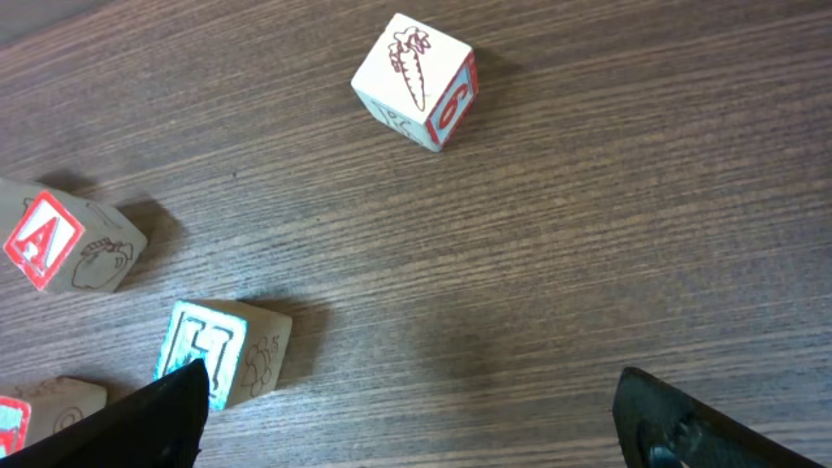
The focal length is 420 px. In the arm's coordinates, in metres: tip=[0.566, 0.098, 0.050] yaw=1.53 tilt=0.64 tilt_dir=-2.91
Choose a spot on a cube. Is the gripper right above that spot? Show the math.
Cube: at (232, 333)
Where the gripper would land: (445, 359)
Error right in the image ≈ -0.066 m
Error up in the image ≈ 0.009 m
Image right, in the arm's axes = (cos(yaw), sin(yaw)) = (cos(1.53), sin(1.53)) = (0.041, 0.999)
Image up, in the arm's axes = (-sin(yaw), cos(yaw)) = (-0.999, 0.041)
Move = error right * image right + error up * image up = -0.066 * (0.041, 0.999) + 0.009 * (-0.999, 0.041) = (-0.012, -0.066) m
New position = tip + move = (0.566, 0.098) + (-0.012, -0.066) = (0.554, 0.032) m
Length of the move = sqrt((-0.012)^2 + (-0.066)^2) = 0.067 m
Lined up (within 0.02 m)? 0.067 >= 0.02, so no
